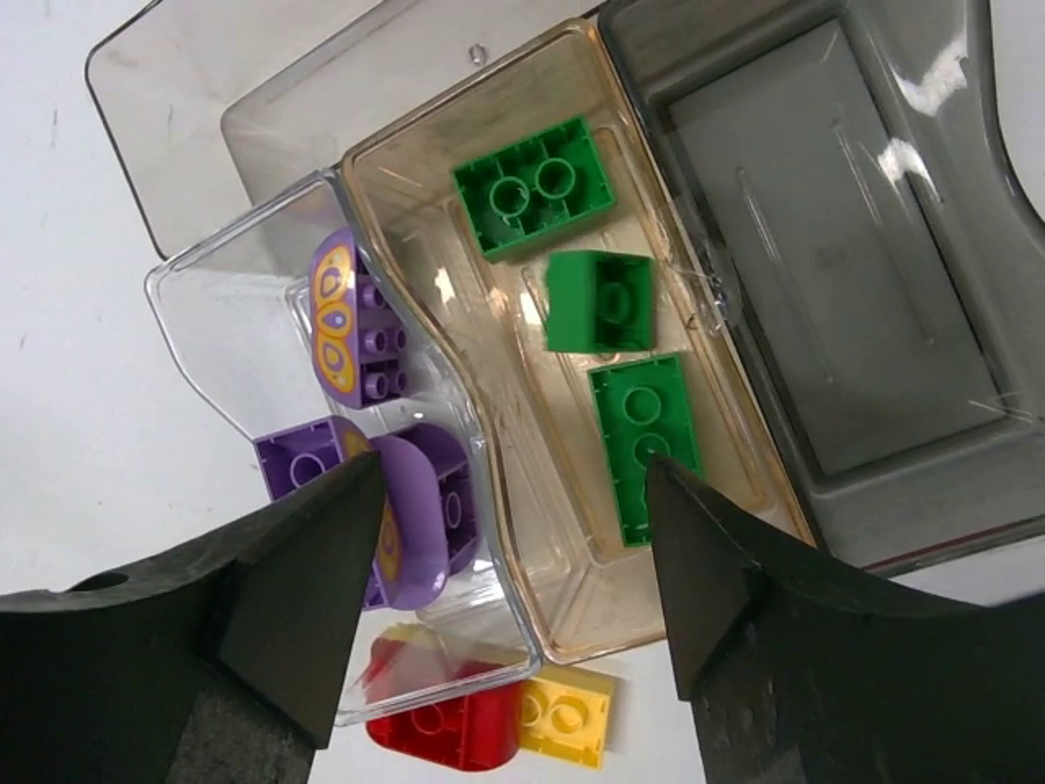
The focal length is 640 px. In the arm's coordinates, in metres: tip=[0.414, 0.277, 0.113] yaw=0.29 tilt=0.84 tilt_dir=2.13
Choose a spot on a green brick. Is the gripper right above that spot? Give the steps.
Green brick: at (640, 396)
Where the gripper would land: (595, 423)
Gap right in the picture: about 0.018 m
Gap up in the picture: about 0.011 m
Picture right, in the arm's axes = (cos(yaw), sin(yaw)) = (cos(0.29), sin(0.29)) = (0.958, 0.286)
Picture up, in the arm's axes = (-sin(yaw), cos(yaw)) = (-0.286, 0.958)
Move = gap right * picture right + gap up * picture up = 0.018 * (0.958, 0.286) + 0.011 * (-0.286, 0.958) = (0.014, 0.016) m
Goal = tip + move = (0.414, 0.277) + (0.014, 0.016) = (0.428, 0.293) m
Distance to move = sqrt(0.014^2 + 0.016^2) = 0.021 m
Lined up (within 0.02 m)? 0.021 >= 0.02, so no
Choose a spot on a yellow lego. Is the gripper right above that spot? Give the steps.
Yellow lego: at (564, 722)
Where the gripper would land: (595, 423)
Gap right in the picture: about -0.009 m
Gap up in the picture: about -0.115 m
Picture right, in the arm's axes = (cos(yaw), sin(yaw)) = (cos(0.29), sin(0.29)) = (0.958, 0.286)
Picture up, in the arm's axes = (-sin(yaw), cos(yaw)) = (-0.286, 0.958)
Move = gap right * picture right + gap up * picture up = -0.009 * (0.958, 0.286) + (-0.115) * (-0.286, 0.958) = (0.024, -0.113) m
Goal = tip + move = (0.414, 0.277) + (0.024, -0.113) = (0.438, 0.164) m
Distance to move = sqrt(0.024^2 + (-0.113)^2) = 0.116 m
Lined up (within 0.02 m)? 0.116 >= 0.02, so no
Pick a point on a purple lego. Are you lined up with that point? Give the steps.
Purple lego: at (356, 334)
Where the gripper would land: (595, 423)
Gap right in the picture: about -0.076 m
Gap up in the picture: about 0.032 m
Picture right, in the arm's axes = (cos(yaw), sin(yaw)) = (cos(0.29), sin(0.29)) = (0.958, 0.286)
Picture up, in the arm's axes = (-sin(yaw), cos(yaw)) = (-0.286, 0.958)
Move = gap right * picture right + gap up * picture up = -0.076 * (0.958, 0.286) + 0.032 * (-0.286, 0.958) = (-0.082, 0.009) m
Goal = tip + move = (0.414, 0.277) + (-0.082, 0.009) = (0.332, 0.286) m
Distance to move = sqrt((-0.082)^2 + 0.009^2) = 0.082 m
Lined up (within 0.02 m)? 0.082 >= 0.02, so no
